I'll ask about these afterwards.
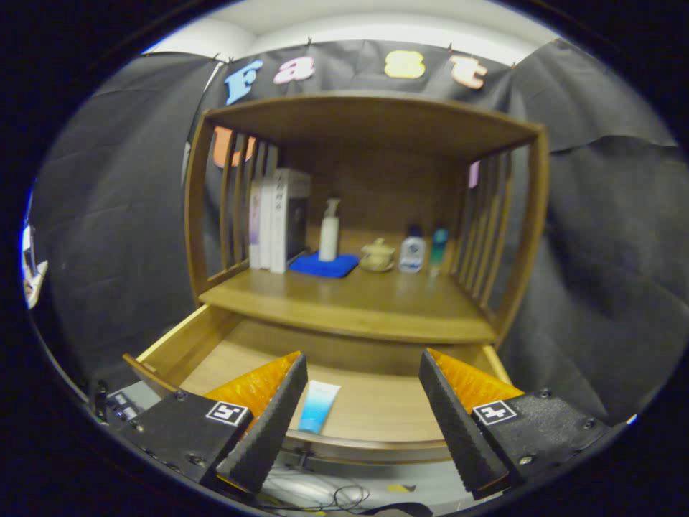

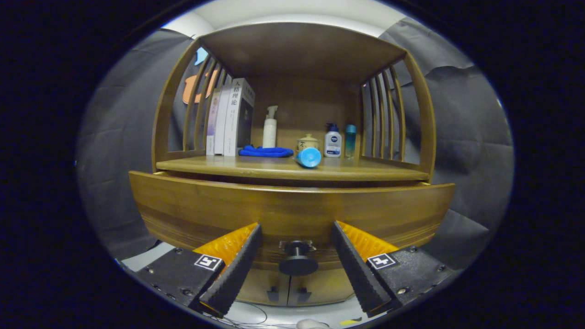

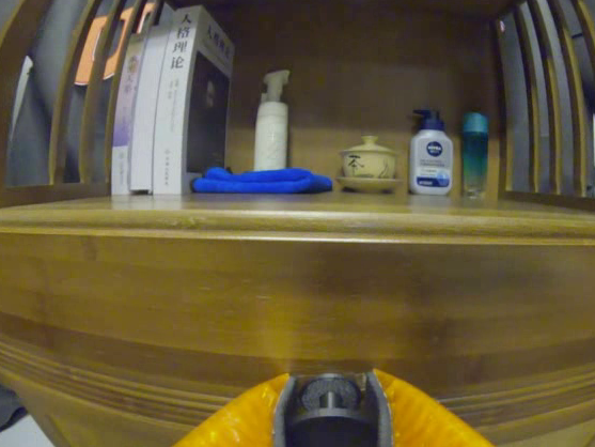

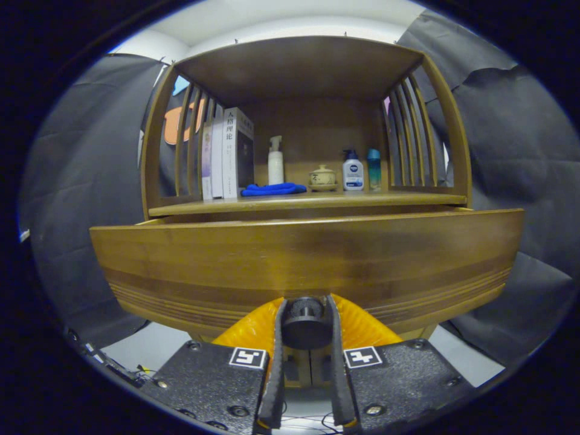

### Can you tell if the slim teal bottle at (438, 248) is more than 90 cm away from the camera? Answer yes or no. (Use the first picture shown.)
no

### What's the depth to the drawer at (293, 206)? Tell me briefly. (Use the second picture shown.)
Depth: 13.9 cm.

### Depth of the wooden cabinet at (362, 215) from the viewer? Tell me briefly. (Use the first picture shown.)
About 61.2 cm.

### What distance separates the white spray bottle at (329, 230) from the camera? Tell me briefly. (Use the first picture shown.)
It's 59.8 cm away.

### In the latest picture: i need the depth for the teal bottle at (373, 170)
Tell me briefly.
It's roughly 56.9 cm from the lens.

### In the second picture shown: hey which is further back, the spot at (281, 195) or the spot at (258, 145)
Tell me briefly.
I think the spot at (258, 145).

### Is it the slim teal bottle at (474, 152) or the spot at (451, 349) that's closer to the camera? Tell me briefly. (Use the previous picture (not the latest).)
It's the spot at (451, 349).

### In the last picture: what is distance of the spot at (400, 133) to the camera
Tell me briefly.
44.1 cm.

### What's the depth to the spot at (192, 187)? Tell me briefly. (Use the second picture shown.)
I'd estimate 13.6 cm.

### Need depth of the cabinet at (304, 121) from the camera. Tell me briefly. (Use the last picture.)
About 59.5 cm.

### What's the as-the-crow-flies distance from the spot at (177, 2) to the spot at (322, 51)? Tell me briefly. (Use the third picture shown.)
30.1 cm

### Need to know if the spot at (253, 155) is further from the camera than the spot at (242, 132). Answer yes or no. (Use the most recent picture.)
yes

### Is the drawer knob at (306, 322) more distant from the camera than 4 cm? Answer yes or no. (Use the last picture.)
yes

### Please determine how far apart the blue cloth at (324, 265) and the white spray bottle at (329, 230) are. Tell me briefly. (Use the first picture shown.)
roughly 10.6 cm

